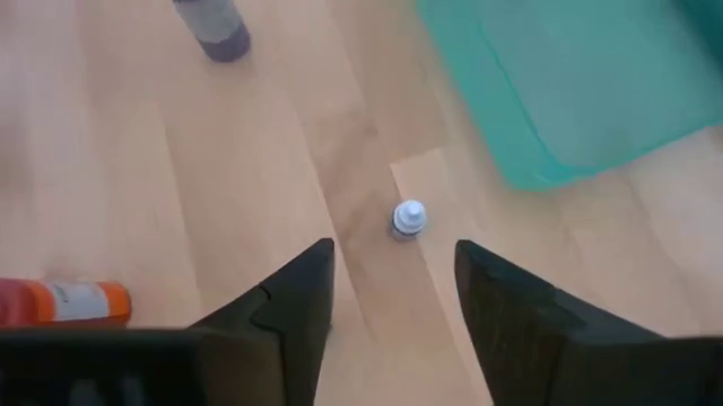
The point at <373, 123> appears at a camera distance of 25.5 cm.
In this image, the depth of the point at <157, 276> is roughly 23.4 cm.
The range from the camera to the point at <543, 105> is 25.4 cm.
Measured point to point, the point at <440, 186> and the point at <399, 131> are 4.7 cm apart.
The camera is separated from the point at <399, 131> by 25.3 cm.
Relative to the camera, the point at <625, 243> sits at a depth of 22.9 cm.
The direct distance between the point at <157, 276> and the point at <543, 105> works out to 28.2 cm.
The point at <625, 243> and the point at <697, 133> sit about 9.5 cm from each other.
